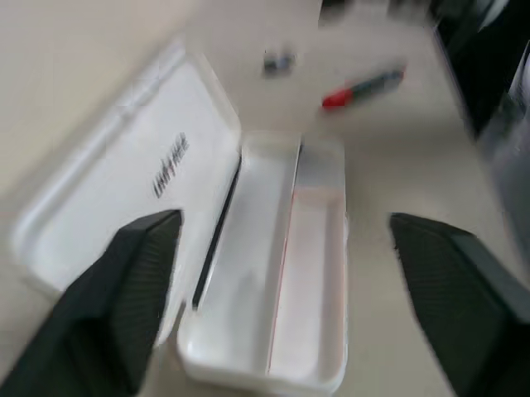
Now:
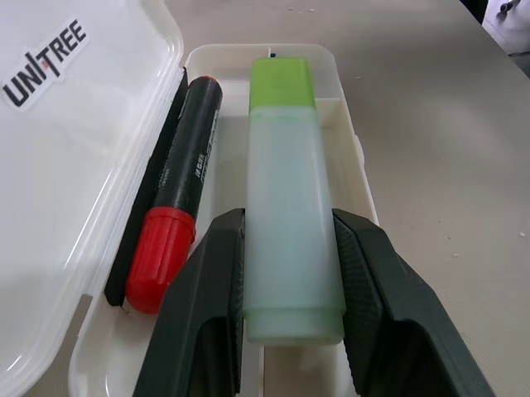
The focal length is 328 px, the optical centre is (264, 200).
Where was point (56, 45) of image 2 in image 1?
[174, 154]
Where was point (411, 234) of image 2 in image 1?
[365, 280]
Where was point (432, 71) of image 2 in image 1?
[417, 157]
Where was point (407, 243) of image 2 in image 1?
[361, 286]
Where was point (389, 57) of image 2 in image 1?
[387, 141]
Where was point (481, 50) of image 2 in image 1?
[461, 140]
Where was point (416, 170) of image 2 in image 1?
[380, 237]
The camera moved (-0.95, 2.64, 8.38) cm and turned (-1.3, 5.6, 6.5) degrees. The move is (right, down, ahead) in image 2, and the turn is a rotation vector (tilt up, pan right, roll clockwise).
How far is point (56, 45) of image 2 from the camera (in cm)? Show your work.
Same point in image 1: (174, 154)
Lens distortion: small
Without the rotation = (174, 154) rotated by (1.3, -5.6, -6.5) degrees = (133, 157)
Disparity in y = 157 − 45 = 112 px
Pixels from centre = 157 − 200 = -43 px
Depth = (focal length × move down − pixels from centre × move ahead) ÷ disparity = (328 × 2.64 − (-43) × 8.38) ÷ 112 = (865.92 − (-360.34)) ÷ 112 = 1226.26 ÷ 112 = 10.9 cm
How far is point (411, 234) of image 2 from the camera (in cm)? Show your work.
Same point in image 1: (365, 280)
Lens distortion: small
Without the rotation = (365, 280) rotated by (1.3, -5.6, -6.5) degrees = (338, 260)
Disparity in x = 338 − 411 = -73 px
Pixels from centre = 338 − 264 = 74 px
Depth = (focal length × move right − pixels from centre × move ahead) ÷ disparity = (328 × (-0.95) − 74 × 8.38) ÷ (-73) = (-311.6 − 620.12) ÷ (-73) = -931.72 ÷ (-73) = 12.8 cm
